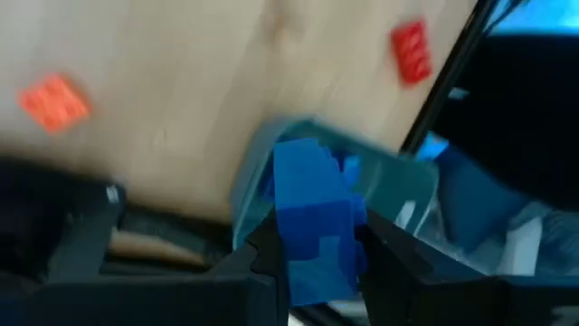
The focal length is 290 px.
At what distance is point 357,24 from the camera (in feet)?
1.040

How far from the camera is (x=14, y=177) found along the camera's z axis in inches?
8.94

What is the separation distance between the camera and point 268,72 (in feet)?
0.973

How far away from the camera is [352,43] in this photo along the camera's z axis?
0.323m

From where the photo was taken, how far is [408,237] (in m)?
0.075

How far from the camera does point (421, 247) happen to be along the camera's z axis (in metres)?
0.070

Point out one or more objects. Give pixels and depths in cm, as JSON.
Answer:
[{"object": "blue block", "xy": [311, 213], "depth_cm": 7.8}]

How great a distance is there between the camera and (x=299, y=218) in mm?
78

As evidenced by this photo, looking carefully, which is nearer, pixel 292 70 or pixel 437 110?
pixel 292 70

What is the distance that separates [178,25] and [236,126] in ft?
0.341

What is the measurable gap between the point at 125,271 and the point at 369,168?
0.946ft

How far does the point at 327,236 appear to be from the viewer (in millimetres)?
79

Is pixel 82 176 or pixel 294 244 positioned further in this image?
pixel 82 176

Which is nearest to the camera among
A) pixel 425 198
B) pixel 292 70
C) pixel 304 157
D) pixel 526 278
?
pixel 526 278

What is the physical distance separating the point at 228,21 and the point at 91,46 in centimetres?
11.2

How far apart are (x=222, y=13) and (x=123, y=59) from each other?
0.304 ft

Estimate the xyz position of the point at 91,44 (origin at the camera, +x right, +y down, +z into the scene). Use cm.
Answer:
(-15.8, -9.5, 22.8)

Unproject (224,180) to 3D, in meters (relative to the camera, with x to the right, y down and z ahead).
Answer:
(-0.073, 0.016, 0.320)
